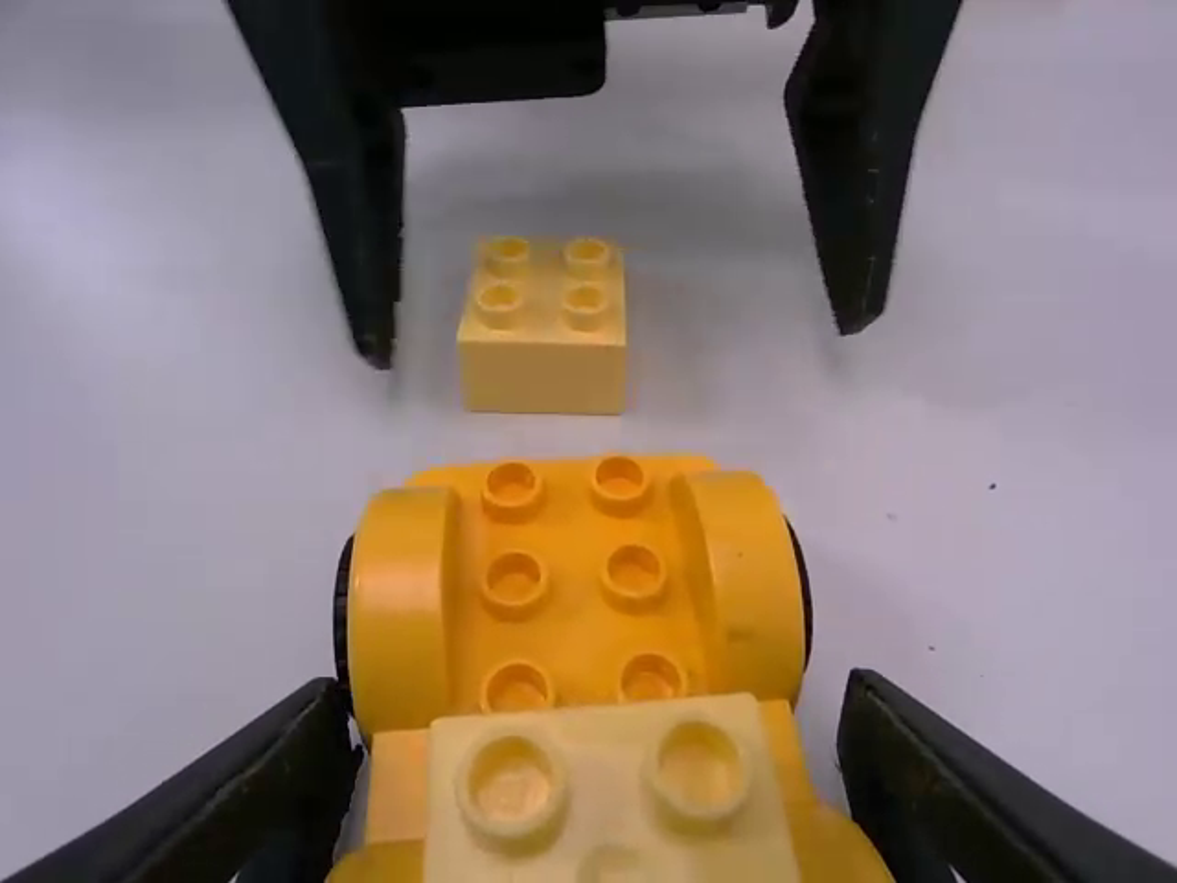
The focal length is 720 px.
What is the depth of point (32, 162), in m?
0.219
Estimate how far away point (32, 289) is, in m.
0.177
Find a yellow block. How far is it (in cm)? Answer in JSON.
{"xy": [602, 580], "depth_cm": 9.8}
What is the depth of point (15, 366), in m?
0.158
